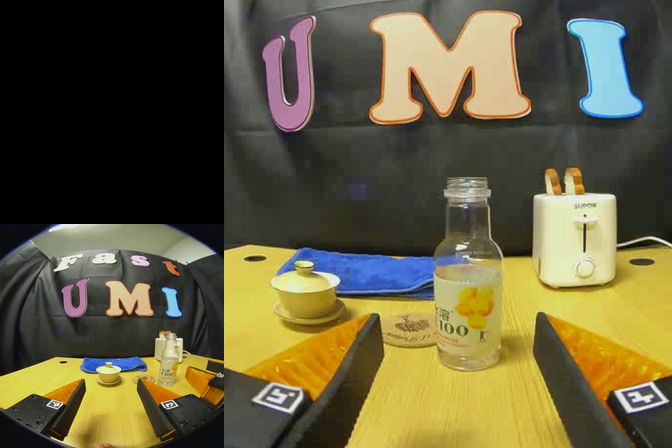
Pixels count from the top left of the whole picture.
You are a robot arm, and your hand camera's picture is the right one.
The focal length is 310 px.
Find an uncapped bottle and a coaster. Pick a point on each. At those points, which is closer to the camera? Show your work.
Uncapped bottle: at (469, 279), depth: about 24.1 cm
Coaster: at (408, 329), depth: about 32.8 cm
Depths: 24.1 < 32.8
Closer to the camera: uncapped bottle
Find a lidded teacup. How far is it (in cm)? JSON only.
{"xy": [306, 294], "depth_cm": 30.1}
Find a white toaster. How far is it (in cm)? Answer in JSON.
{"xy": [576, 238], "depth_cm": 45.1}
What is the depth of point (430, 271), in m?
0.514
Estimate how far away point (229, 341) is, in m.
0.231
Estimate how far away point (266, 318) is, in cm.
31.5
